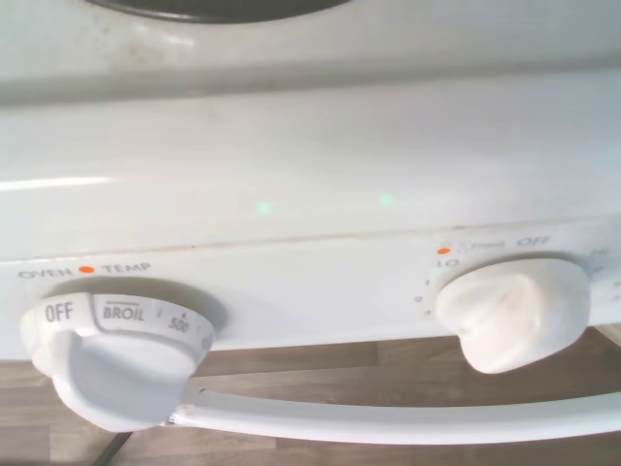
Would a ruler show the white knob located at (514, 313) as wider than 0.8 inches?
A. No
B. Yes
B
